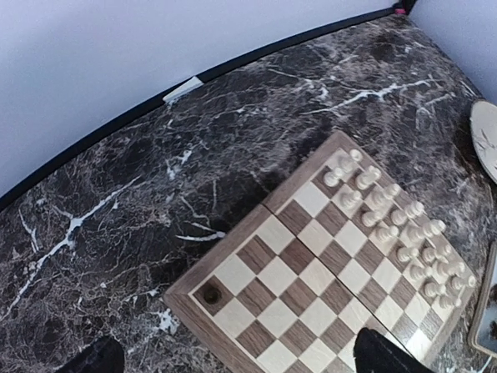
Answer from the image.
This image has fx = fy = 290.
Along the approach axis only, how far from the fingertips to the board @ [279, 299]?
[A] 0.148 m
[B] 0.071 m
A
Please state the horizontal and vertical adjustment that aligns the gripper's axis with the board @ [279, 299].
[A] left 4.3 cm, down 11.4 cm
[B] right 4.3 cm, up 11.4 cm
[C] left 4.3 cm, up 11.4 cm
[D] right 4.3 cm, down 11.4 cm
D
